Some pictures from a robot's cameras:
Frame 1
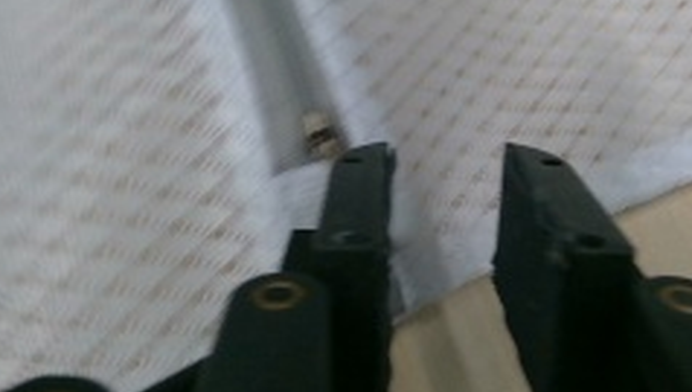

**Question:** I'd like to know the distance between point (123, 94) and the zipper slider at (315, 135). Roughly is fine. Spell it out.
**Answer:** five centimetres

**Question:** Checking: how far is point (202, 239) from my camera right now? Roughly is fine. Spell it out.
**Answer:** fourteen centimetres

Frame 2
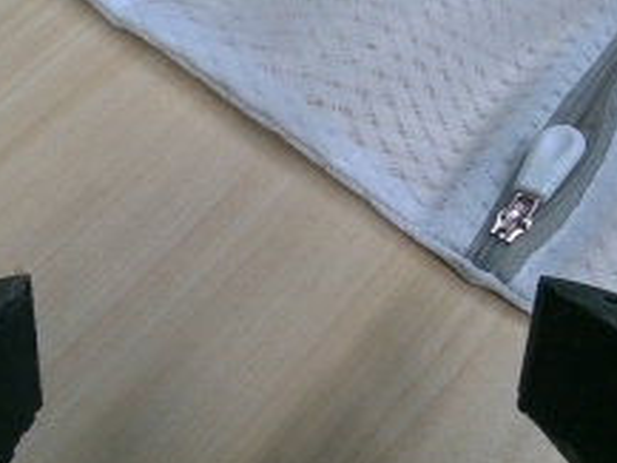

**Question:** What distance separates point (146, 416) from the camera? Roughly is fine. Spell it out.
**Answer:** twelve centimetres

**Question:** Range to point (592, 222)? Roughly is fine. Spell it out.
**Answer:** sixteen centimetres

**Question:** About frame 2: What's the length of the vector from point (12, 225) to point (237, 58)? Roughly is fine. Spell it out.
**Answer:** seven centimetres

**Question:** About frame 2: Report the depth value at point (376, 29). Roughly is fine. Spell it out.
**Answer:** eighteen centimetres

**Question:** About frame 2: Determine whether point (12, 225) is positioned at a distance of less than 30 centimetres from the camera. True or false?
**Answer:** true

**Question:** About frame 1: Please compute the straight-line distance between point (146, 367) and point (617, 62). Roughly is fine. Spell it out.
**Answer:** thirteen centimetres

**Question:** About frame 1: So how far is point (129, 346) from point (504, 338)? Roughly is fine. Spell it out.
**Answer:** eight centimetres

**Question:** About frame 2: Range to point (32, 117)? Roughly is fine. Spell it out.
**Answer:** fifteen centimetres

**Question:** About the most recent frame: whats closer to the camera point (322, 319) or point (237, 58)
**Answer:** point (322, 319)

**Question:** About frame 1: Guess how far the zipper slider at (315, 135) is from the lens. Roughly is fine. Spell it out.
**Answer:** fifteen centimetres

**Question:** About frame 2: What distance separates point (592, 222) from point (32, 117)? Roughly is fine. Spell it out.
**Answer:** fourteen centimetres

